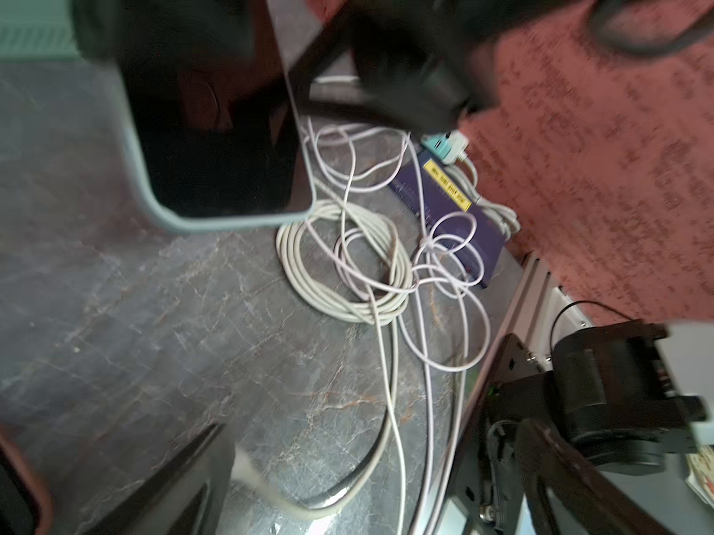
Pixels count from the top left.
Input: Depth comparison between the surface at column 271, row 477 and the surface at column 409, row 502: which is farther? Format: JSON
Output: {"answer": "surface at column 409, row 502"}
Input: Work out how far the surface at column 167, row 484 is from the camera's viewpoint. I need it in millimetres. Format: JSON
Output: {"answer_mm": 72}
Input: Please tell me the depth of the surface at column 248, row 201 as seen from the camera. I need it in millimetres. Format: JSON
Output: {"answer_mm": 118}
